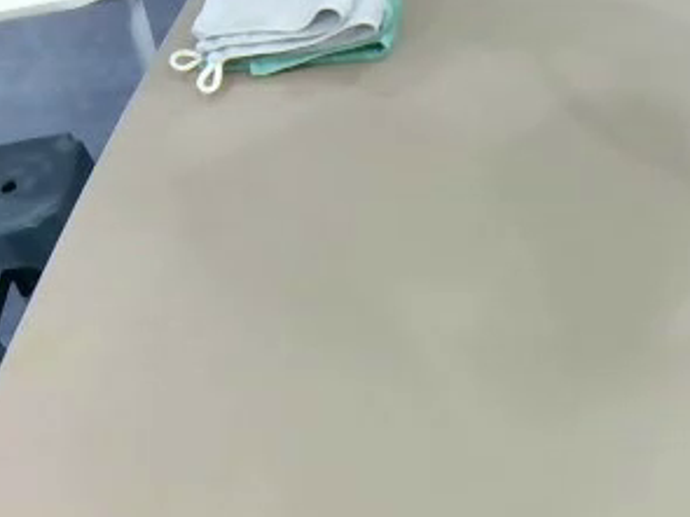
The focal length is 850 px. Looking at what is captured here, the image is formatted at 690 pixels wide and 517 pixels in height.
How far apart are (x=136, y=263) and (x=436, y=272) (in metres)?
0.23

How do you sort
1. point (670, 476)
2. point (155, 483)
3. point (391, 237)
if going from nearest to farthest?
point (670, 476), point (155, 483), point (391, 237)

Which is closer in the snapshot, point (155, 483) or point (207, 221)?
point (155, 483)

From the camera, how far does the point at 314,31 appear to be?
2.491 feet

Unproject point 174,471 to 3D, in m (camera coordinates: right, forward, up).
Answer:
(-0.106, 0.501, -0.128)

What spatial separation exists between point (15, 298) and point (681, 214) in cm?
163.9

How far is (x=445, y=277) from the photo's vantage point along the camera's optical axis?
58.3cm

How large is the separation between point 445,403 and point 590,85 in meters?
0.36

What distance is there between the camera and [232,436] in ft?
1.68

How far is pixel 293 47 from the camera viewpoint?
0.76 metres

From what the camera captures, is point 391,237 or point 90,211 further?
point 90,211

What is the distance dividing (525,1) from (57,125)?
1.88 metres

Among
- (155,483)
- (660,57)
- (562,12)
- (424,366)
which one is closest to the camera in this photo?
(155,483)

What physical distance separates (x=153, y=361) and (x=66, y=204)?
39.02 inches

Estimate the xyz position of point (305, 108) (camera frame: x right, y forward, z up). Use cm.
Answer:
(-3.6, 74.0, 13.2)

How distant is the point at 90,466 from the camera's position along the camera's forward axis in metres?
0.51

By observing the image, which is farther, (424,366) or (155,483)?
(424,366)

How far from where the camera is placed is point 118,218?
0.67m

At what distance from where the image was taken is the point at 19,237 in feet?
4.74

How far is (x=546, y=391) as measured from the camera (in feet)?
1.66

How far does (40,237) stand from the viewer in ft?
4.75

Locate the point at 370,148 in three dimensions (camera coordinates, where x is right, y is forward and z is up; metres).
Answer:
(0.020, 0.691, 0.090)

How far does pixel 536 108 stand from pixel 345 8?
0.19m
